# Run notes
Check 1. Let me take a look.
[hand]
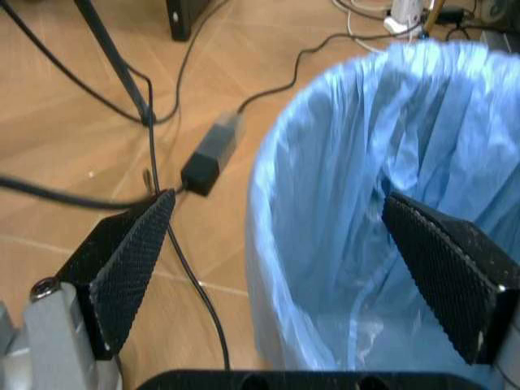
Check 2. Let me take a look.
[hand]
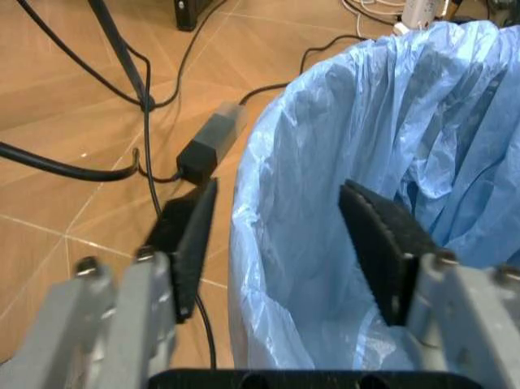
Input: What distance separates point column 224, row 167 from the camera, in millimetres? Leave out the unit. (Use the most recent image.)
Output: 490
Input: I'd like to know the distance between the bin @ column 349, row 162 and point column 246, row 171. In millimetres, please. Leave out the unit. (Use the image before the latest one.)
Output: 304
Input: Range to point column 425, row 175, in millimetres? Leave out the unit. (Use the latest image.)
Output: 186
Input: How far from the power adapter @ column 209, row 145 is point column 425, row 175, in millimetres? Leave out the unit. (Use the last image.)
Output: 359
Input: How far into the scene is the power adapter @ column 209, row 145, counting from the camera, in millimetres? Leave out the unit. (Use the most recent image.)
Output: 474
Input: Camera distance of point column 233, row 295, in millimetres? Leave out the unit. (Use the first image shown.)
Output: 381
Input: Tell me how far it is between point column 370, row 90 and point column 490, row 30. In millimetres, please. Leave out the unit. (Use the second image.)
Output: 82
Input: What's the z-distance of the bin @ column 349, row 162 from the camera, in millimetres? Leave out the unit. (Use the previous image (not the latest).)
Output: 230
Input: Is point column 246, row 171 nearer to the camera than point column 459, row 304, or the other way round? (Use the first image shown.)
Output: point column 459, row 304
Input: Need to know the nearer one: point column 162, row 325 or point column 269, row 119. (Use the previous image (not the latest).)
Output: point column 162, row 325
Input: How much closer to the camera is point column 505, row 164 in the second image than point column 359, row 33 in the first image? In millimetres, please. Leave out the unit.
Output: 690
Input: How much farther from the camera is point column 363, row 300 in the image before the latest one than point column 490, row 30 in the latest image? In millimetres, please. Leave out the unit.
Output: 150
